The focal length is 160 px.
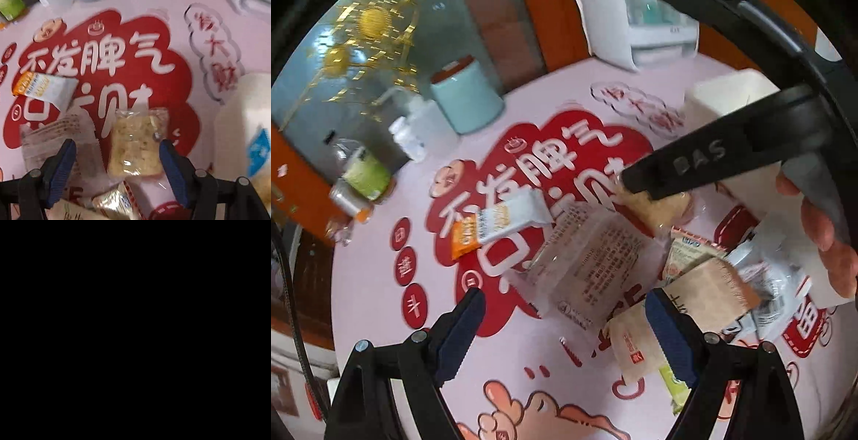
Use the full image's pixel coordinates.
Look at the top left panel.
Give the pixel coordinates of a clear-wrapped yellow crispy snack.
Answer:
[138, 144]

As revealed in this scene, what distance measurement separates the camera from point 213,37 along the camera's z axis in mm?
231

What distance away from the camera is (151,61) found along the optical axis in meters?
0.227

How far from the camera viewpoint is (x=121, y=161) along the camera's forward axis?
0.162 metres

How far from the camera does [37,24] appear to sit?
11.71 inches

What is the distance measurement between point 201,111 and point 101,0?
311 millimetres

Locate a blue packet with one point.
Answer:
[260, 150]

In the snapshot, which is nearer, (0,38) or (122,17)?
(122,17)

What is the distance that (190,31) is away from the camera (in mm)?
239

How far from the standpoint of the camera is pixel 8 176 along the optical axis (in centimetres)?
19.0

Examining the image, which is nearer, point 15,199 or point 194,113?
point 15,199

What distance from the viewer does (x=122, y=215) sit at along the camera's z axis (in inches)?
5.86

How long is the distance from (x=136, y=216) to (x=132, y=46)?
239mm

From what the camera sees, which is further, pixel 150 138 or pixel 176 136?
pixel 176 136

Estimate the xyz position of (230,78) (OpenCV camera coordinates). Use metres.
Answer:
(0.145, -0.044, 0.206)

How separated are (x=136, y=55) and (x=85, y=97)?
101mm

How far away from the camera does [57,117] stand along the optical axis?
0.214 meters

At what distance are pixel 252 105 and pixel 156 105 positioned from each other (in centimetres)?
13.2

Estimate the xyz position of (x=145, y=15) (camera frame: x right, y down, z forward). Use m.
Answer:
(0.023, -0.176, 0.260)

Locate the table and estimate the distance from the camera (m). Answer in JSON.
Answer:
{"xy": [169, 7], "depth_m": 0.263}
